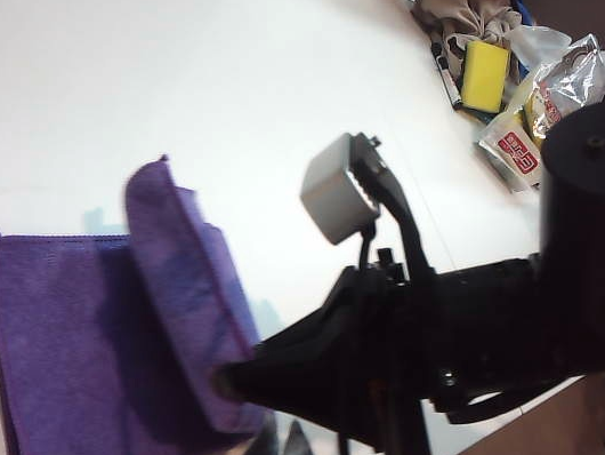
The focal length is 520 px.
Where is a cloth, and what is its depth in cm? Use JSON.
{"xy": [107, 406], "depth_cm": 28.9}
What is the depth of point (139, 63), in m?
0.443
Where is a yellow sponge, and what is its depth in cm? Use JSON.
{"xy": [485, 65], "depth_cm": 85.5}
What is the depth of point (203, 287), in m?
0.272
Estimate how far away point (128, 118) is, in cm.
40.8
